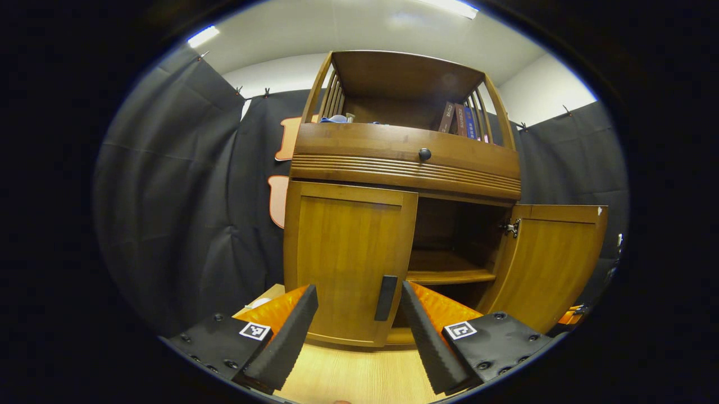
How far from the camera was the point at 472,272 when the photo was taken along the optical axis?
0.377 m

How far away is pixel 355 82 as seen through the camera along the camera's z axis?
63.1cm

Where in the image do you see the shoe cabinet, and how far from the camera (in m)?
[404, 162], 0.355 m

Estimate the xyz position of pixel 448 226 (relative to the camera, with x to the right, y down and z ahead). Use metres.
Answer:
(0.360, 0.099, 0.662)

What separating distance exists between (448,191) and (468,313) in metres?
0.321

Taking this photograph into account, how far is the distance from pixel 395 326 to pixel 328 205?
531 millimetres

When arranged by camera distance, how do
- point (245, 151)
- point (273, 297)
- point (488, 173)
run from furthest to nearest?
1. point (245, 151)
2. point (273, 297)
3. point (488, 173)

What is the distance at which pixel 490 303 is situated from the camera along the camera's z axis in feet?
1.021

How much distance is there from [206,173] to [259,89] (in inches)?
33.81

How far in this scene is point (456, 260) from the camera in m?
0.493

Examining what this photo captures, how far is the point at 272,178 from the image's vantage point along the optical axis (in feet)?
2.914

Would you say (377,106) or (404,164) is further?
(377,106)

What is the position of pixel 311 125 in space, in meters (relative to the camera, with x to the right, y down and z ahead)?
(-0.115, -0.215, 0.379)

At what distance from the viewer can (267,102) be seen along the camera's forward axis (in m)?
0.914

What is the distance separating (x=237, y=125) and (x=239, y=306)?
131.4cm

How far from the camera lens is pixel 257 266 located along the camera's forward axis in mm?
928

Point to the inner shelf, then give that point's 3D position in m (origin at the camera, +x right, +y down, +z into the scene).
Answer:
(450, 274), at (0.226, 0.198, 0.377)

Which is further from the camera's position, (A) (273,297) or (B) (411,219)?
(A) (273,297)

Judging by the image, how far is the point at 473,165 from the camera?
13.48 inches
